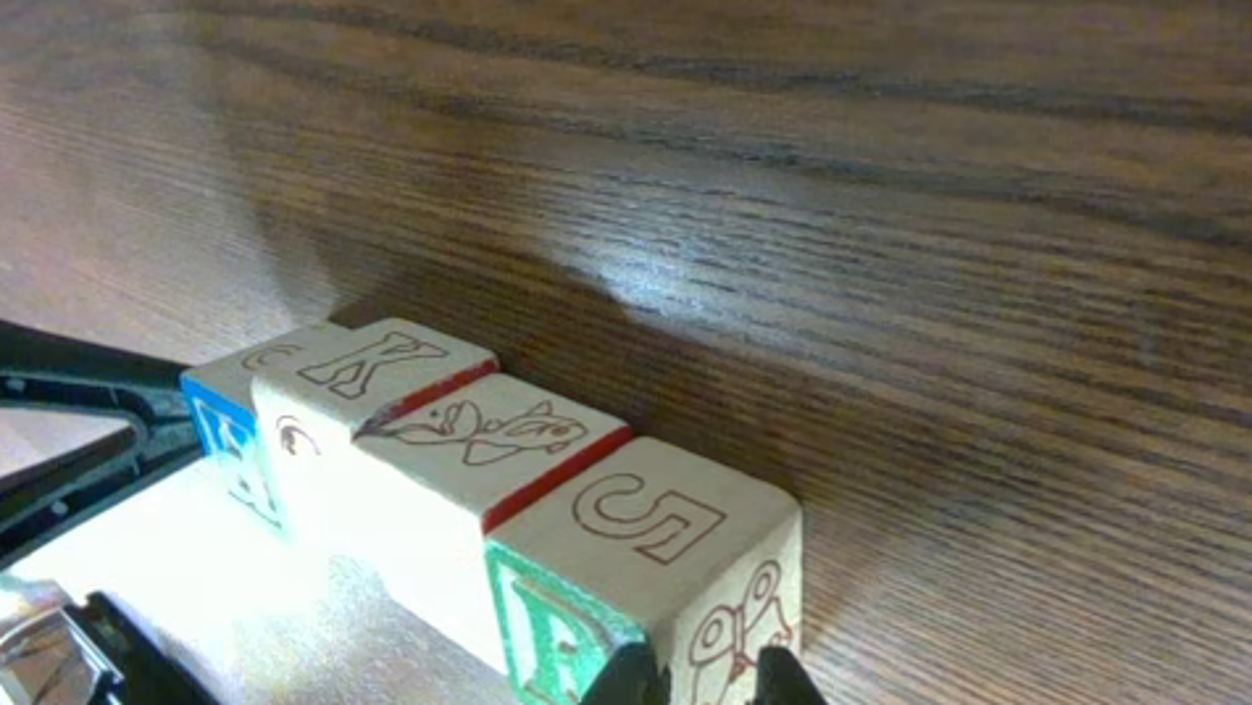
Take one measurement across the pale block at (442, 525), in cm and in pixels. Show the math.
Physical size ≈ 3.8 cm
Edge pixels: (400, 604), (521, 382)
Size in pixels = √((521 − 400)² + (604 − 382)²) = 253 px
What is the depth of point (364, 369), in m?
0.140
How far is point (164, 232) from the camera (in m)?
0.223
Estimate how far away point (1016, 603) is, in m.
0.098
